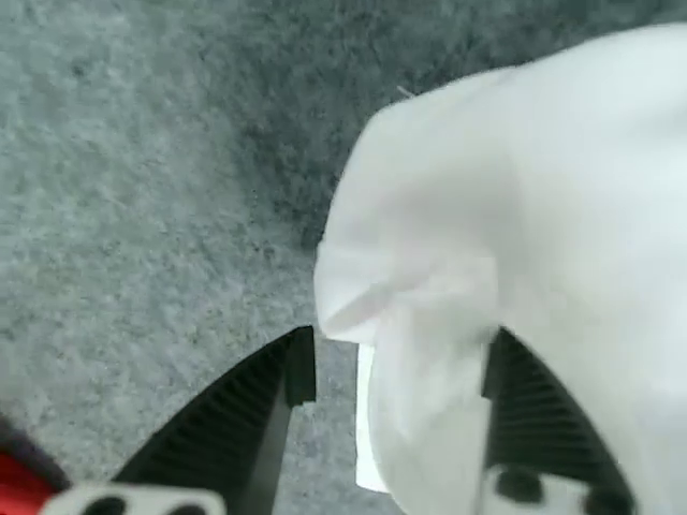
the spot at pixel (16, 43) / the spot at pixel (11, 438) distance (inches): 5
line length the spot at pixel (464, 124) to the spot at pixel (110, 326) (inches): 5
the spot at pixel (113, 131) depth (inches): 5
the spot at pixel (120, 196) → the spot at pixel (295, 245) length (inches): 2
